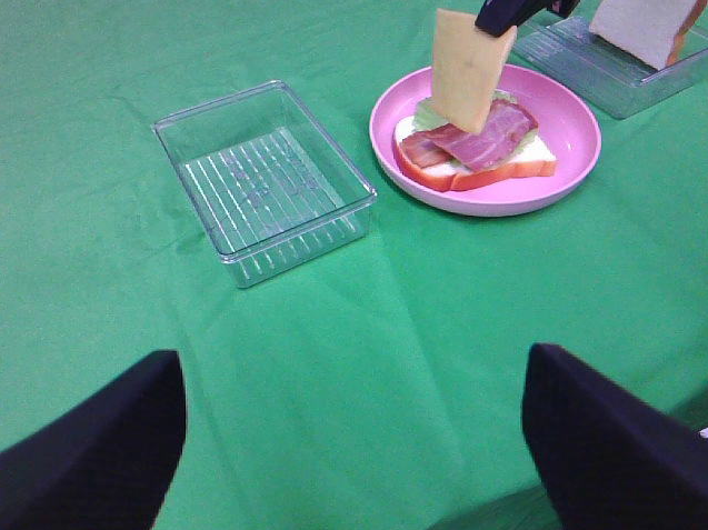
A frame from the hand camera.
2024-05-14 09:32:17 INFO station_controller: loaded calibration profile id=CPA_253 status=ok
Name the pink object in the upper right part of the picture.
A round plate

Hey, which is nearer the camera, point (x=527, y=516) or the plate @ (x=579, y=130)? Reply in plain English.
Point (x=527, y=516) is in front.

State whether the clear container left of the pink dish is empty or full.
Empty

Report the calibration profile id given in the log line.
The calibration profile id is CPA_253.

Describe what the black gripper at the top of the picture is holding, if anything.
It is holding a flat, pale yellow-orange slice that looks like cheese.

